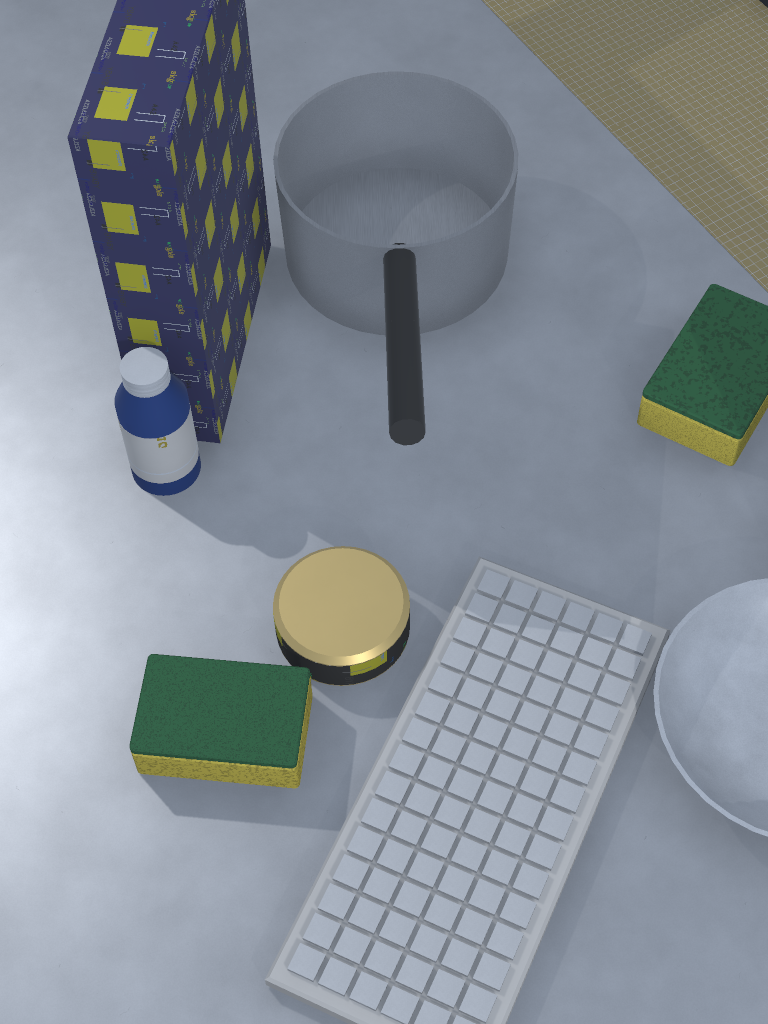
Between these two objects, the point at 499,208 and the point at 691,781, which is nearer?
the point at 691,781

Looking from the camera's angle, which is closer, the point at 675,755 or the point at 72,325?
the point at 675,755

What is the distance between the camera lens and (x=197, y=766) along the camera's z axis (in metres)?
0.953

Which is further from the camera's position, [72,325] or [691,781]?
[72,325]

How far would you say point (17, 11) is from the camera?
134.9 cm

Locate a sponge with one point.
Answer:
[222, 721]

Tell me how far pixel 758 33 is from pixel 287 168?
55.03 inches

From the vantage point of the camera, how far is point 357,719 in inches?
39.04

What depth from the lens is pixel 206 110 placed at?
0.947 metres

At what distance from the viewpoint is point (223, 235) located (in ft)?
3.393

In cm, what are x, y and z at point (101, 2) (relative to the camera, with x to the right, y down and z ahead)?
(-23.7, -42.7, 135.4)

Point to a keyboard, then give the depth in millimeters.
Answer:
(472, 809), 944 millimeters

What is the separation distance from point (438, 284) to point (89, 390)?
0.836ft

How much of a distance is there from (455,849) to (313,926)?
9.3 centimetres

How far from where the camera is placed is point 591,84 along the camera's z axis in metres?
2.283

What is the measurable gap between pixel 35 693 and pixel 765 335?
540 mm

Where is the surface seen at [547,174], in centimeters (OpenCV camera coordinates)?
(12.5, -25.9, 123.9)

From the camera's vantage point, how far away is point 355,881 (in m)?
0.918

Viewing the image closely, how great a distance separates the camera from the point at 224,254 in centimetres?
104.4
